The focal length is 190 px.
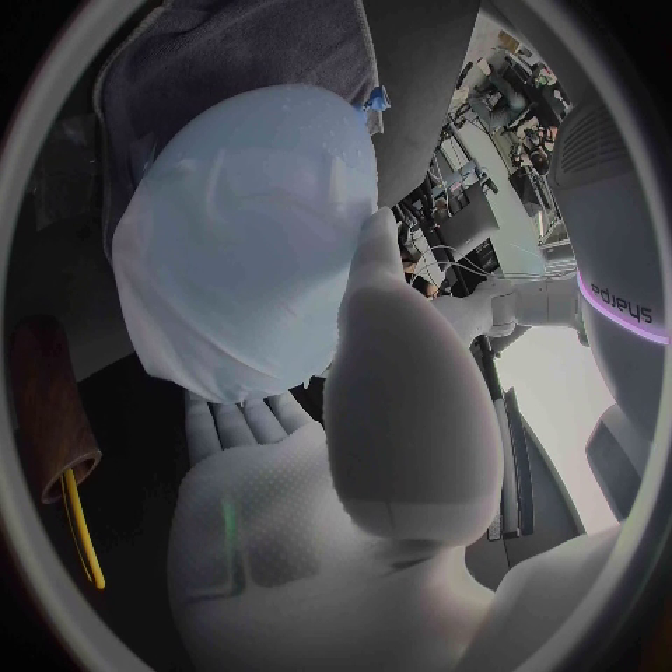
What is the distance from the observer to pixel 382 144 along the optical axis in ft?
0.84

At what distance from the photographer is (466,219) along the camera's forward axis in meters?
0.99

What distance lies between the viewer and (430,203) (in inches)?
25.26

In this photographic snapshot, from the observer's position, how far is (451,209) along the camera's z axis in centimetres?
103.6
